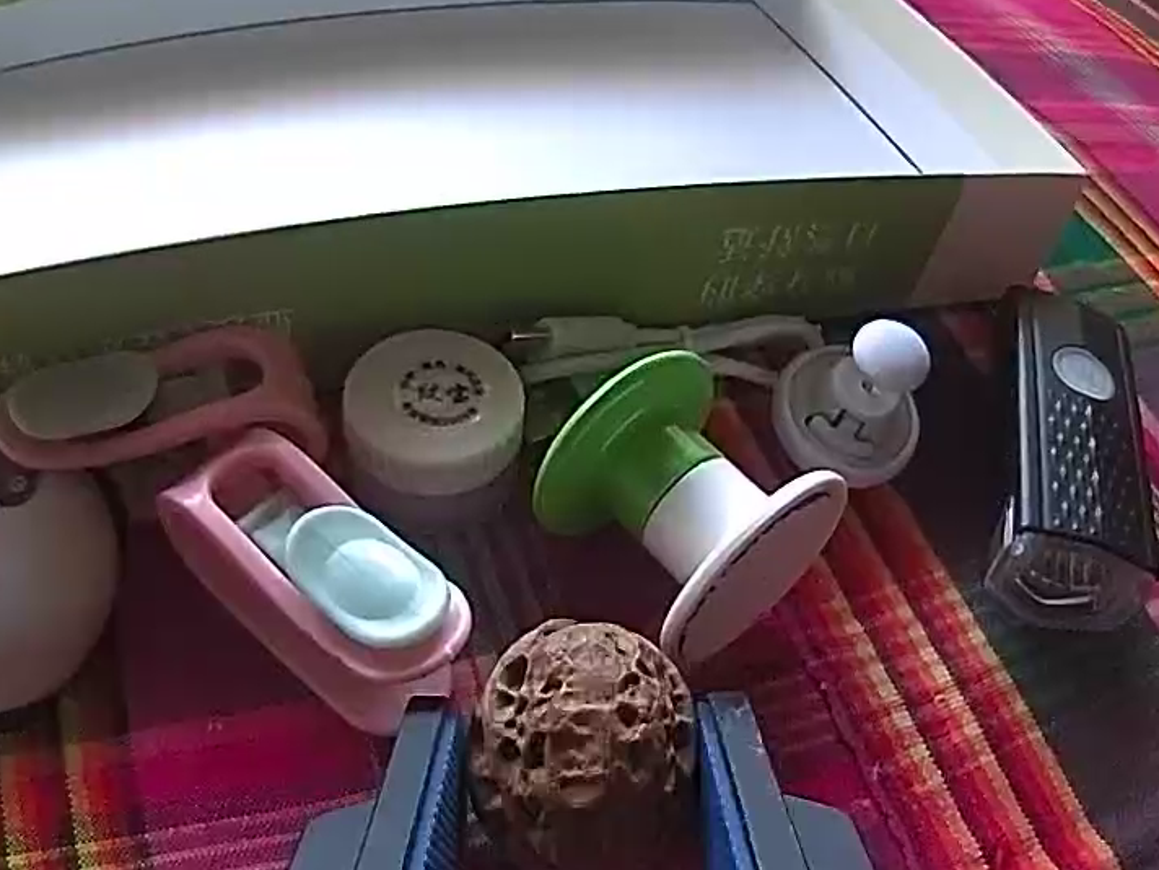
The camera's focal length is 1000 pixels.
Determine whether the round white cap at <432, 409> is wider than 5.1 cm. (Y/N)

N

Work out how far the round white cap at <432, 409> is from the camera's viewpoint. Round it.

14 cm

So how far away from us is the green-walled white box in this picture? Round it.

22 cm

